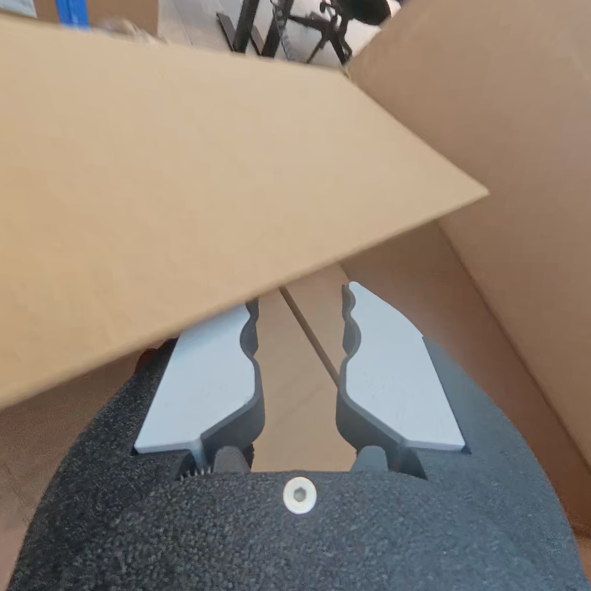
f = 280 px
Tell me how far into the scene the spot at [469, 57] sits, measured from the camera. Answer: 25.1 cm
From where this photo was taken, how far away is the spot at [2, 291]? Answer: 7.5 cm
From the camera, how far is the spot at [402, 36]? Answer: 27.3 cm
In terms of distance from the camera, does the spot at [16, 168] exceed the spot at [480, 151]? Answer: No
